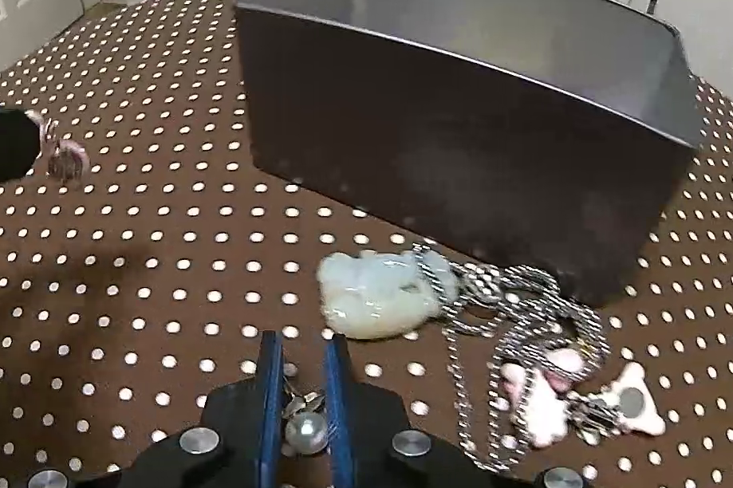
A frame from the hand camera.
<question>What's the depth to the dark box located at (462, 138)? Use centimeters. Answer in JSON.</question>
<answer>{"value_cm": 12.7}</answer>
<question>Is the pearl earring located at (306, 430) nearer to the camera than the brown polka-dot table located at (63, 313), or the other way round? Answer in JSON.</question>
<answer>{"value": "pearl earring"}</answer>
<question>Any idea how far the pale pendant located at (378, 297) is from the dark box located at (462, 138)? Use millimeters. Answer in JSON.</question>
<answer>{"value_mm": 50}</answer>
